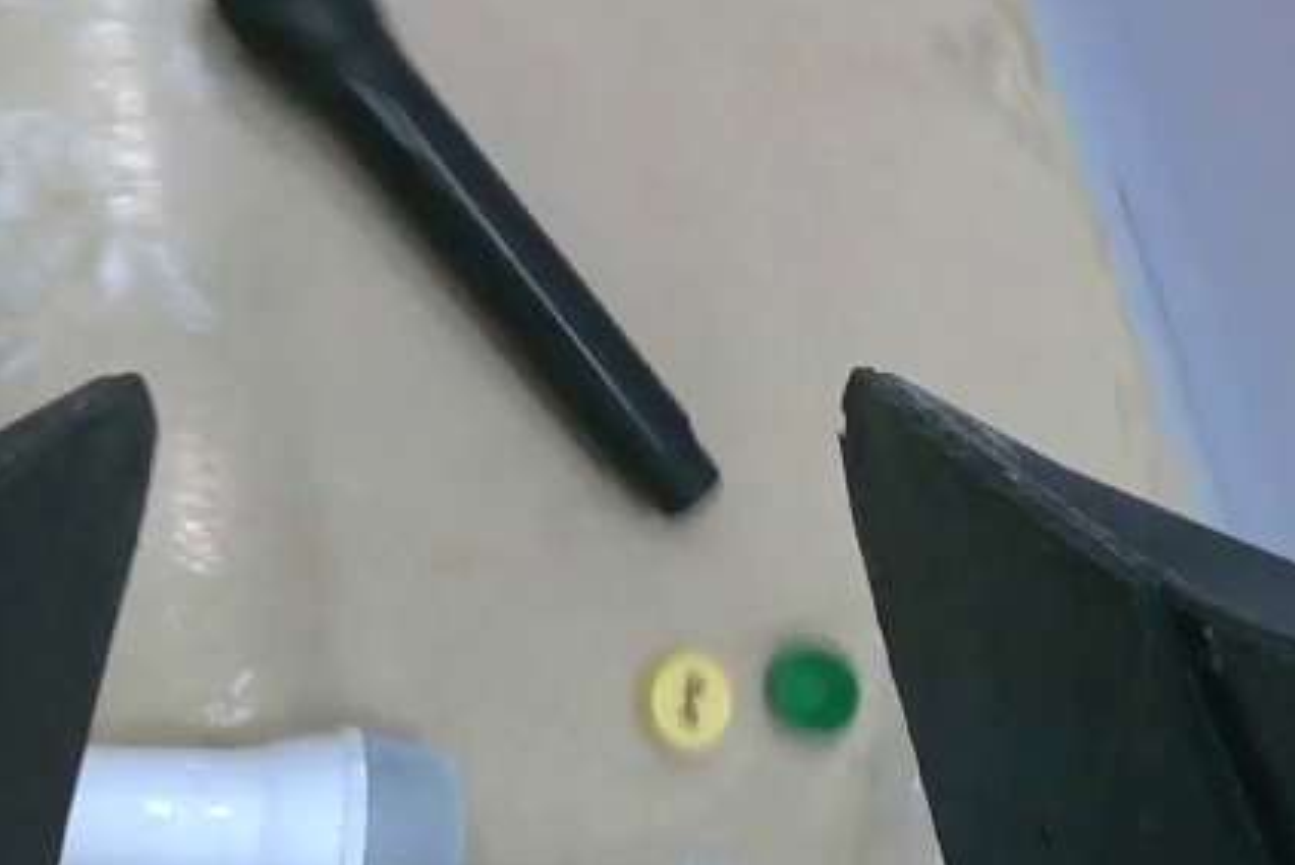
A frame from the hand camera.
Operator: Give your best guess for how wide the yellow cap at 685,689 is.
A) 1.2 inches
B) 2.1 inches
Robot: A
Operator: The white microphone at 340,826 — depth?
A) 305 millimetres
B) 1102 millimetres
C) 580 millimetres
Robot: A
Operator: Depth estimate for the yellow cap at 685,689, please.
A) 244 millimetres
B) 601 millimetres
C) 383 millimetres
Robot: C
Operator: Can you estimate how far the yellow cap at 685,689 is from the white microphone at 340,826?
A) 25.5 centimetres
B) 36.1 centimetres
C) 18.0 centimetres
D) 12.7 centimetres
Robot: D
